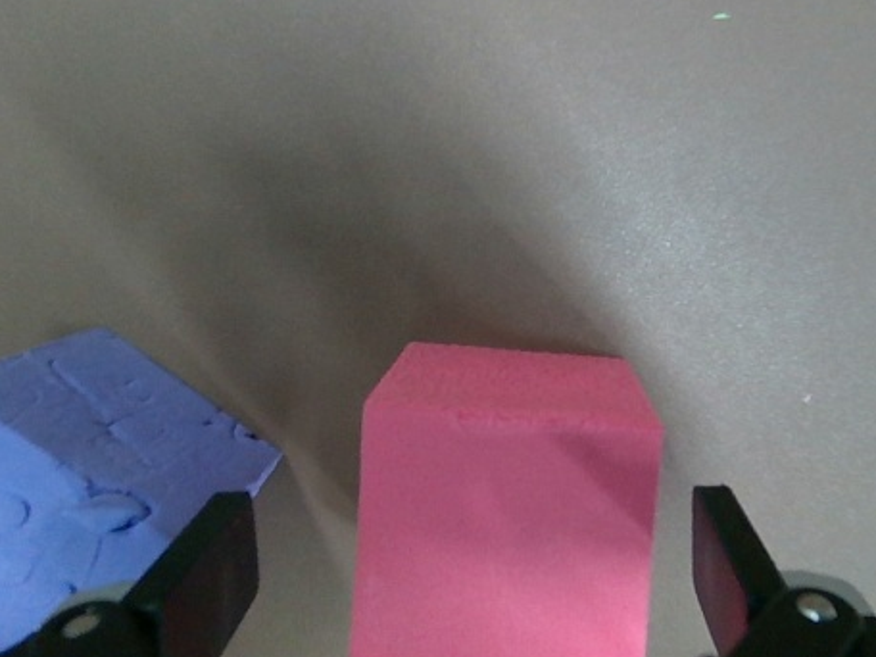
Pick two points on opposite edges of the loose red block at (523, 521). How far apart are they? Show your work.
True span ≈ 5.8 cm
Edge pixels: (359, 513), (655, 529)
Apparent span = √((655 − 359)² + (529 − 513)²) = 296 px
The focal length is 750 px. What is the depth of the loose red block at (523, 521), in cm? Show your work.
Depth = focal length × true span / apparent span = 750 × 5.8 / 296 = 14.7 cm
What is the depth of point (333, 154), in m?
0.20
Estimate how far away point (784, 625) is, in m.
0.10
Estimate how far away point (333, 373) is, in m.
0.20
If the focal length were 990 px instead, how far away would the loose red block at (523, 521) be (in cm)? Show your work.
Depth = focal length × true span / apparent span = 990 × 5.8 / 296 = 19.4 cm
